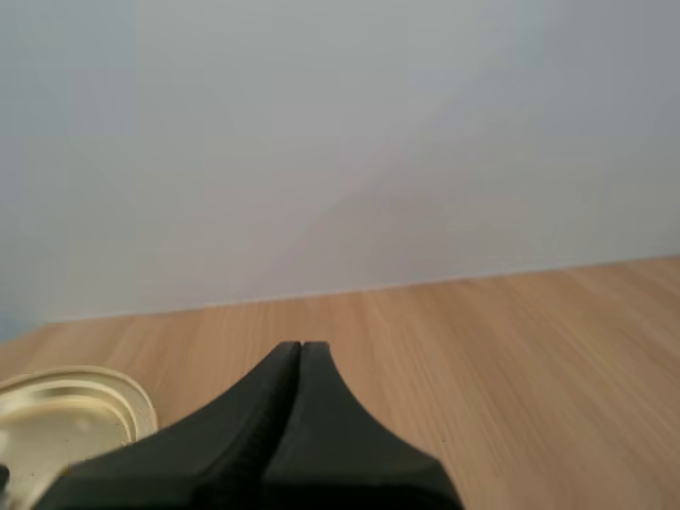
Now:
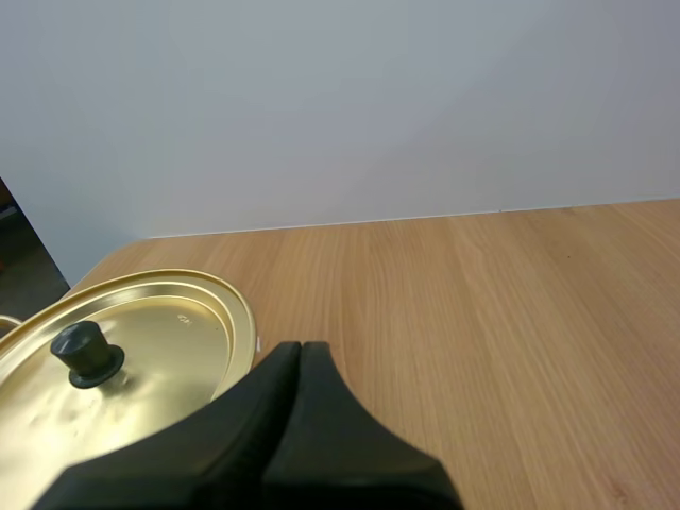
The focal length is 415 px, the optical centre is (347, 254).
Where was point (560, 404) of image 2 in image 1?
[457, 473]
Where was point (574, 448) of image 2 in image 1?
out of view
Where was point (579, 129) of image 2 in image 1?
[468, 210]
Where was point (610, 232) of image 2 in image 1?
[500, 300]
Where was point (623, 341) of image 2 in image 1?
[510, 406]
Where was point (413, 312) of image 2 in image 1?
hidden
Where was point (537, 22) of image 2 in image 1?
[423, 124]
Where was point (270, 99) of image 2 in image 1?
[185, 185]
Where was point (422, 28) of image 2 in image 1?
[326, 126]
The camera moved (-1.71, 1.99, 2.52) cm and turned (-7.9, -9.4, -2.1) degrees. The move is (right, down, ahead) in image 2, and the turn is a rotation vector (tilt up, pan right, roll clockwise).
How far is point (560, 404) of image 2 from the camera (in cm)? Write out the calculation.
Match in image 1: (457, 473)
Lens distortion: small
With the camera's turn undone = (457, 473) rotated by (7.9, 9.4, 2.1) degrees = (517, 419)
Parallax in x = 517 - 560 = -43 px
Pixels from centre = 517 - 347 = 170 px
Depth = (focal length * move right - pixels from centre * move ahead) / parallax = (415 * (-1.71) - 170 * 2.52) / (-43) = (-709.65 - 428.4) / (-43) = -1138.05 / (-43) = 26.5 cm
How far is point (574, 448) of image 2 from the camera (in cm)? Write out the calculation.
Match in image 1: out of view, so can't triangulate
Estimated depth: about 23.0 cm
